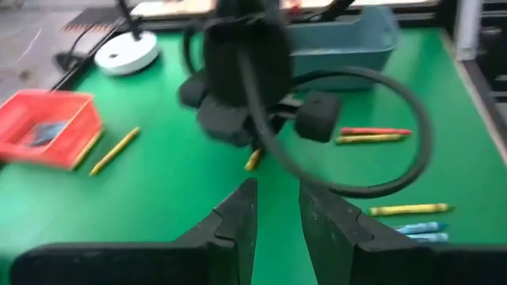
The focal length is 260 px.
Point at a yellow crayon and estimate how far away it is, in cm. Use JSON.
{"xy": [135, 131], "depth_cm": 40.5}
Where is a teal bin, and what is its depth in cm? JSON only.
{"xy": [335, 44], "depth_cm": 47.7}
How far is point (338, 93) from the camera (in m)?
0.41
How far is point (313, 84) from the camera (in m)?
0.41
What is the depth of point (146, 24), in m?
0.64
